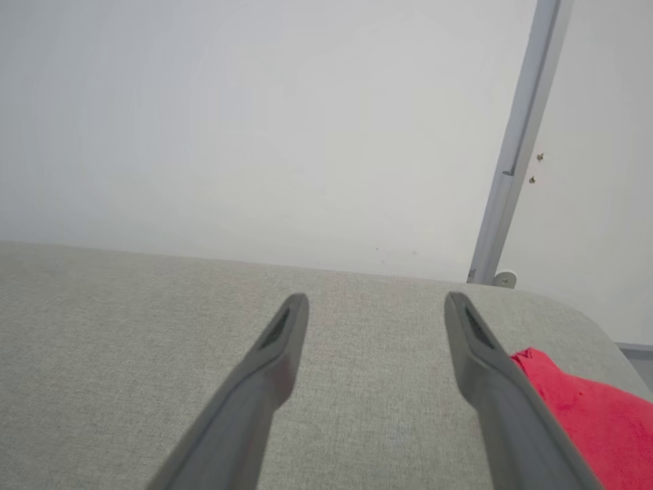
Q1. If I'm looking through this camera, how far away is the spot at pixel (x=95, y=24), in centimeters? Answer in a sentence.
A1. In this image, the depth of the spot at pixel (x=95, y=24) is roughly 46.6 cm.

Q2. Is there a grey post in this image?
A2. yes

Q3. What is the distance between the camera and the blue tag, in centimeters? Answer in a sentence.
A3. This photo doesn't show any blue tag.

